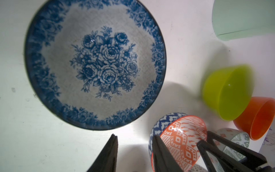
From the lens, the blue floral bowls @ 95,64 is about 12 centimetres away.
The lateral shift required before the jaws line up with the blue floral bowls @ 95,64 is 5 centimetres to the left.
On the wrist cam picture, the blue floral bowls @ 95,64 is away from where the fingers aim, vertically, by 6 centimetres up.
